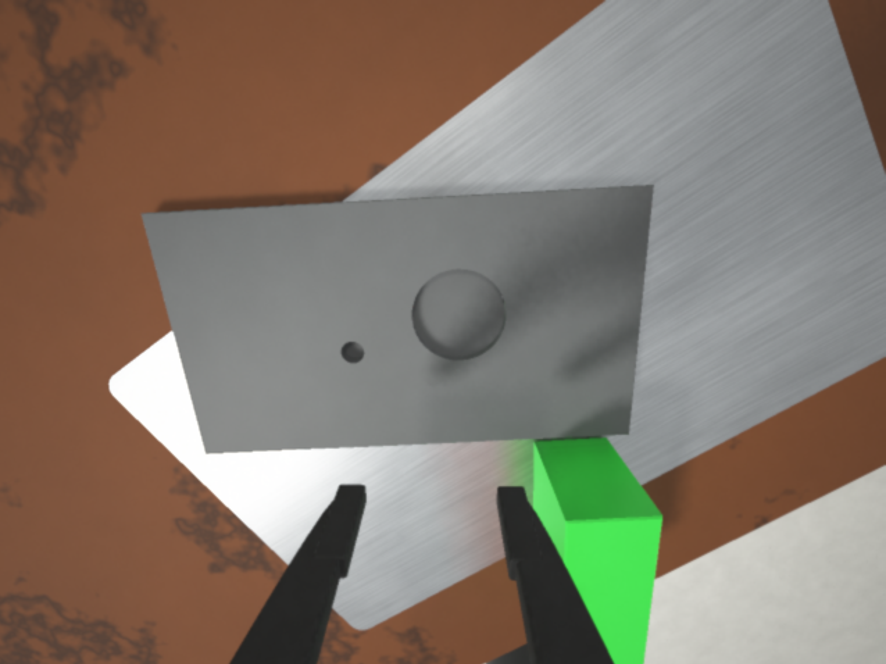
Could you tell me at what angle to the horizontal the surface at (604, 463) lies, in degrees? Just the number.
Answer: 90
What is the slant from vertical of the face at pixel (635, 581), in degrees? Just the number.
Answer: 90
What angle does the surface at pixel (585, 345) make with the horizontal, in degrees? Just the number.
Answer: 0
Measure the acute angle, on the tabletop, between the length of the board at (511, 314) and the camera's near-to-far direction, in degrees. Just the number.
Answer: 88
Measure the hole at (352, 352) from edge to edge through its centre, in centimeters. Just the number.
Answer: 1
